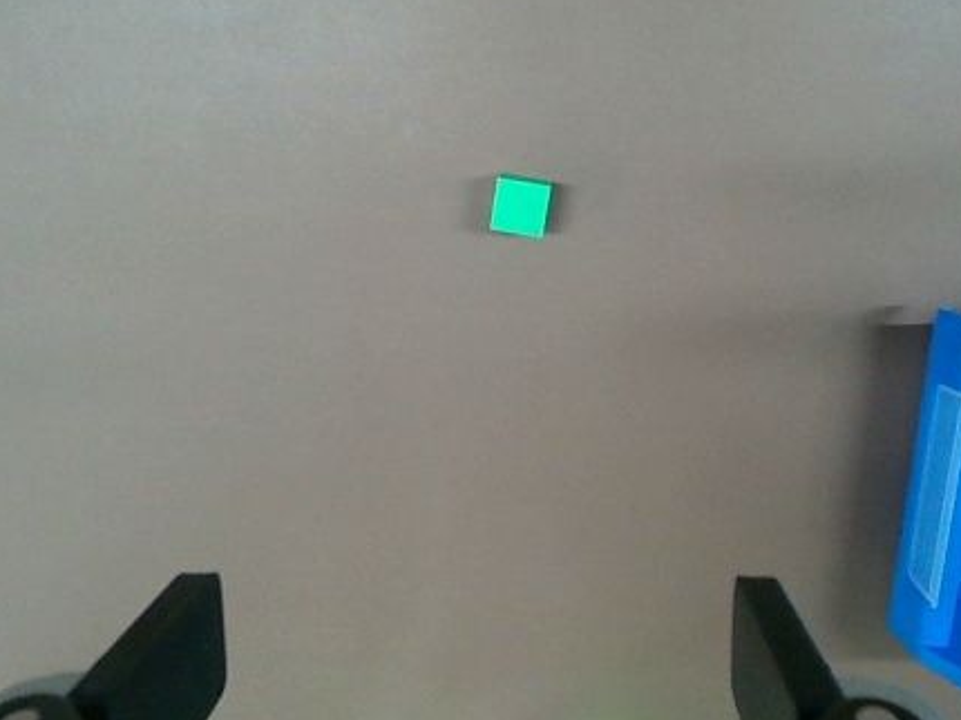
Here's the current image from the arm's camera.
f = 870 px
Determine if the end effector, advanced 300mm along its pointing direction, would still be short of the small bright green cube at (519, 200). yes
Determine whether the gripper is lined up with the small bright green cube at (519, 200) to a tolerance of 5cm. no
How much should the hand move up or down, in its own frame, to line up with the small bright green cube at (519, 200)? up 95mm
